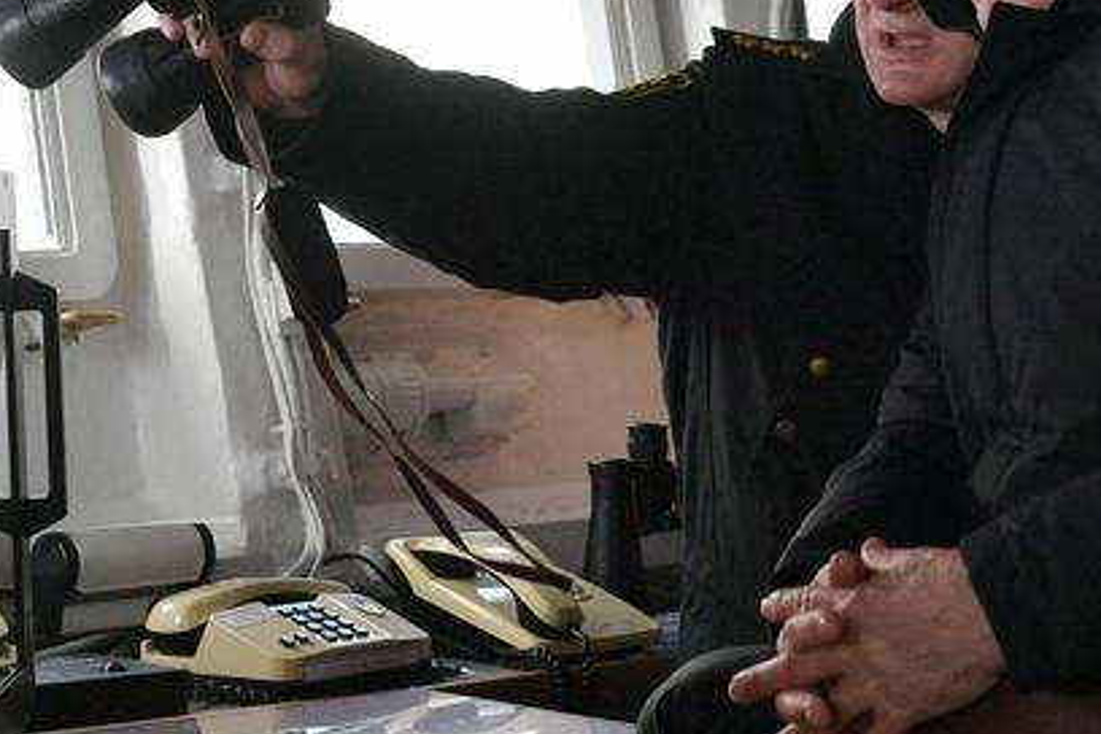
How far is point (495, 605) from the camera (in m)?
2.762
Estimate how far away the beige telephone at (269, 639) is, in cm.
252.1
